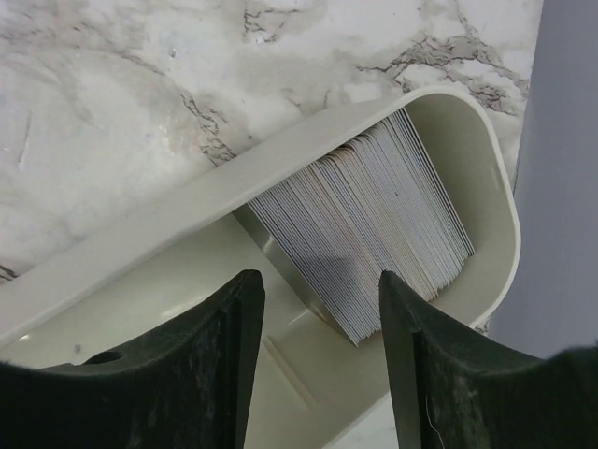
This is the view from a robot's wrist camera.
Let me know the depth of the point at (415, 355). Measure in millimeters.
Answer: 79
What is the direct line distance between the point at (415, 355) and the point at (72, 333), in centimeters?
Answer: 16.2
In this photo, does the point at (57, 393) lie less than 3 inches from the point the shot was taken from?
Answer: yes
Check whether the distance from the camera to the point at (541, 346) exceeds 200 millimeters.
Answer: yes
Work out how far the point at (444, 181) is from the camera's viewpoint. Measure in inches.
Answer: 7.2
